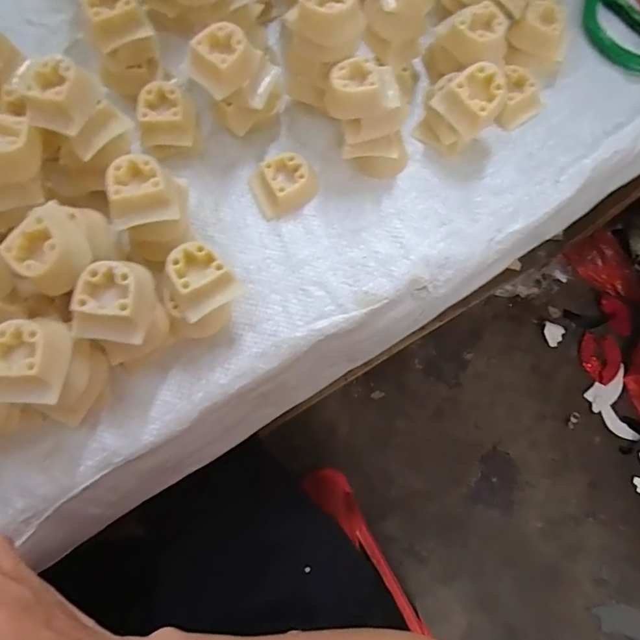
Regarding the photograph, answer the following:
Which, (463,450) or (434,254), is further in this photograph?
(463,450)

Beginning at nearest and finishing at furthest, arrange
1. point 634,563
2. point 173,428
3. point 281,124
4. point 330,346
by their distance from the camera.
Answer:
point 173,428 < point 330,346 < point 281,124 < point 634,563

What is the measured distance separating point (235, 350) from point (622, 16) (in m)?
0.41

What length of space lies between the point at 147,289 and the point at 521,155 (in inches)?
10.96

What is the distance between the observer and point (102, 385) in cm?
27.2

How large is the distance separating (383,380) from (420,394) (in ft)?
0.29

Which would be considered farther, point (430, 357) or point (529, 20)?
point (430, 357)

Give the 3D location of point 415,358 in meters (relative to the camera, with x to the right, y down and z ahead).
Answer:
(0.217, 0.087, 1.006)

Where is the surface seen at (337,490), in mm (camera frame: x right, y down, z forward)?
(33, 325, 849)

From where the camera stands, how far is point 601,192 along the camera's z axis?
1.223ft

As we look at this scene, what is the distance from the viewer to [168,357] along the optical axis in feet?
0.93

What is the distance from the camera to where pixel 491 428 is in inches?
38.10

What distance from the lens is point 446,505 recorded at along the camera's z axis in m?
0.93

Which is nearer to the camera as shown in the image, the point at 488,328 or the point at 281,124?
the point at 281,124

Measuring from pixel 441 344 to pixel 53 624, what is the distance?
90.6 centimetres

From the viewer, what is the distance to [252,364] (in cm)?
28.5

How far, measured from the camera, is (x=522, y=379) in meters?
1.00

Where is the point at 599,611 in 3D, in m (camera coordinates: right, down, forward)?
(0.546, 0.571, 0.869)

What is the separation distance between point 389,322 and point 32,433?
0.786 ft

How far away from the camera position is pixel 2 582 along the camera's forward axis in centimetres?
19.4

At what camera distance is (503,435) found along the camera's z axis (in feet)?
3.16

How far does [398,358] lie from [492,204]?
71.2cm

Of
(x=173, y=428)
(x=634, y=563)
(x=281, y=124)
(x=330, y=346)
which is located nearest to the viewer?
(x=173, y=428)
